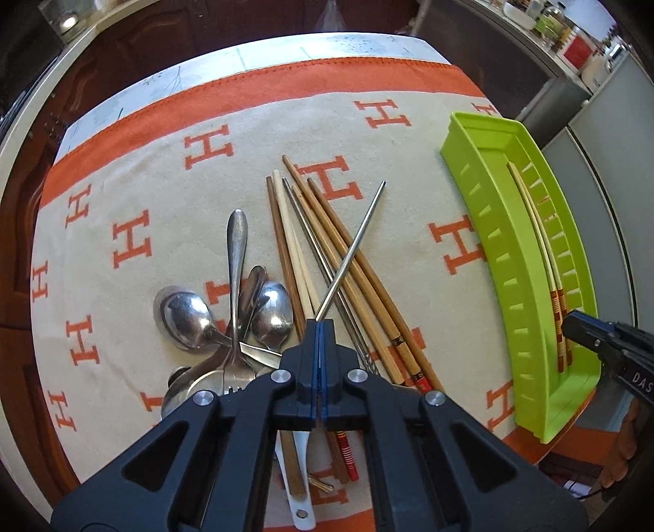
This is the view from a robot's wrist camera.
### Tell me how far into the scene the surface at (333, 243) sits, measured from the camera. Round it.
0.18 m

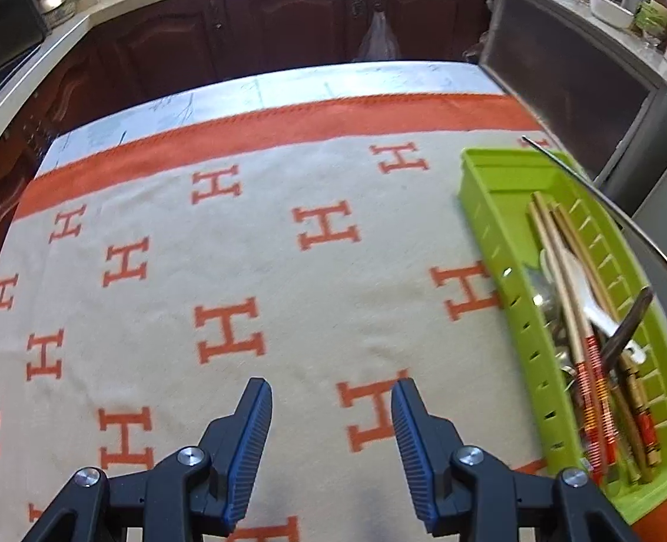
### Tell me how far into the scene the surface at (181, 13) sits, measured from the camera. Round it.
0.68 m

